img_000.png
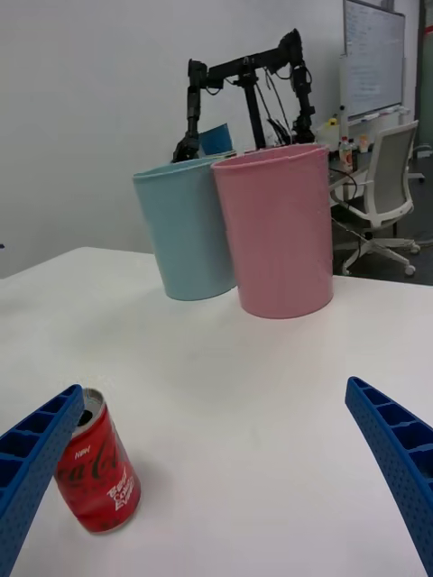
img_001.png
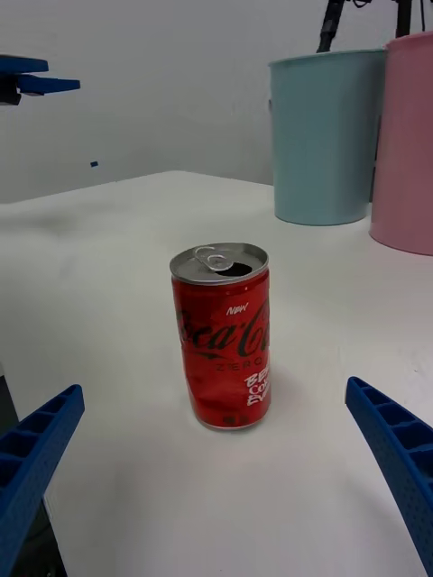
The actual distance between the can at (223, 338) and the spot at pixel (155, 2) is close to 5.5 feet.
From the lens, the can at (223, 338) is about 0.6 feet away.
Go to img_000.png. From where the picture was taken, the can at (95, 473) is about 0.8 feet away.
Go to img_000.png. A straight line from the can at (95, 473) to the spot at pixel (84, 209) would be 5.4 feet long.
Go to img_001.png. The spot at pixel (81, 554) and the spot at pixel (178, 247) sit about 1.3 feet from each other.
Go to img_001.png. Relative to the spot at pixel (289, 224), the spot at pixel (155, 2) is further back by 2.7 feet.
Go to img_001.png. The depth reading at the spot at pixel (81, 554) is 0.5 feet.
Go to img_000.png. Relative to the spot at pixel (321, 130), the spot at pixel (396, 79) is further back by 3.9 feet.
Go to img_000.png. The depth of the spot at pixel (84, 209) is 5.6 feet.
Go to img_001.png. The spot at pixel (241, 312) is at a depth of 0.6 feet.
